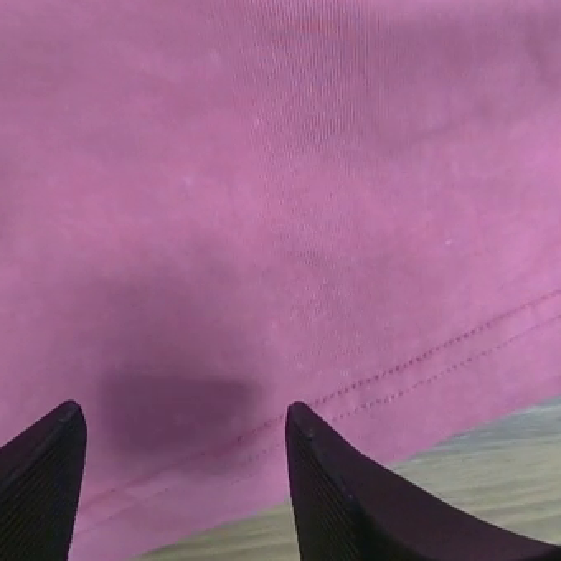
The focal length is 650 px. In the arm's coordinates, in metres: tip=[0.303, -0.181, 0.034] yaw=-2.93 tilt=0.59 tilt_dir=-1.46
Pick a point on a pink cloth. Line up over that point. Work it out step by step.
Pink cloth: pixel (180, 182)
Going straight down, the gripper lands at: (179, 391)
Error right in the image ≈ 0.001 m
Error up in the image ≈ 0.053 m
Image right, in the arm's axes = (cos(yaw), sin(yaw)) = (cos(-2.93), sin(-2.93)) = (-0.978, -0.210)
Image up, in the arm's axes = (-sin(yaw), cos(yaw)) = (0.210, -0.978)
Move = error right · image right + error up · image up = 0.001 · (-0.978, -0.210) + 0.053 · (0.210, -0.978) = (0.010, -0.052) m
Goal = tip + move = (0.303, -0.181) + (0.010, -0.052) = (0.313, -0.233) m
Distance to move = √(0.010² + (-0.052)²) = 0.053 m
Lined up already (within 0.02 m)? 0.053 ≥ 0.02, so no
